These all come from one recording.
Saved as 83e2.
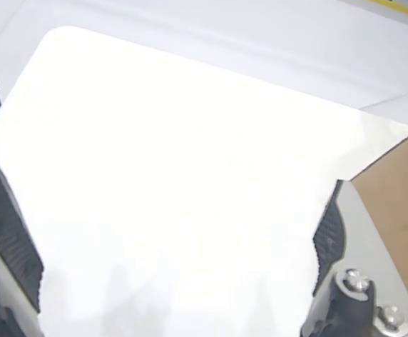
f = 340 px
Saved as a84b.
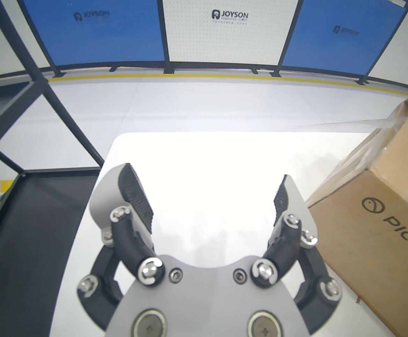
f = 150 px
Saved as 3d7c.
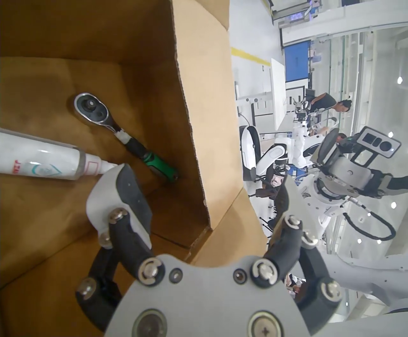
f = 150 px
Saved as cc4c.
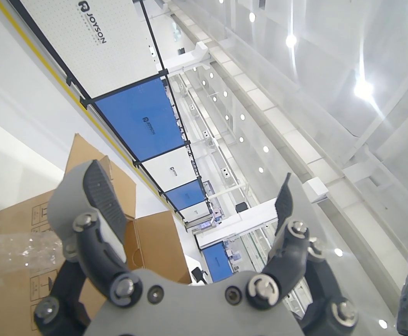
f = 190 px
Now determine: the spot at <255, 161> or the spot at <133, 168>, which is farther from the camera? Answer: the spot at <255, 161>
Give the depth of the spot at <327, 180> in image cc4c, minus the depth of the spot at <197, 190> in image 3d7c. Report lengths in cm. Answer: 573.0cm
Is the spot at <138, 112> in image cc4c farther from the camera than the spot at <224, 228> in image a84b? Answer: yes
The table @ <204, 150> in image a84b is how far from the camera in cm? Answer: approx. 34.8cm
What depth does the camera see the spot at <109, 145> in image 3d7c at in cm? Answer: approx. 21.6cm
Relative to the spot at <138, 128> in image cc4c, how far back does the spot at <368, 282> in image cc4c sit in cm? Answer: approx. 257.3cm
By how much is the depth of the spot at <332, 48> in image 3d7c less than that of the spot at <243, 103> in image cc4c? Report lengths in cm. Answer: 316.1cm
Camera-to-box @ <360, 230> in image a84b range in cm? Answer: approx. 15.1cm
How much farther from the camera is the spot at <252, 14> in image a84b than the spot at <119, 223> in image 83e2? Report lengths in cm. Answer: 130.7cm
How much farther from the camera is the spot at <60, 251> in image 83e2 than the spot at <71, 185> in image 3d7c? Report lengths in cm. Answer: 7.1cm
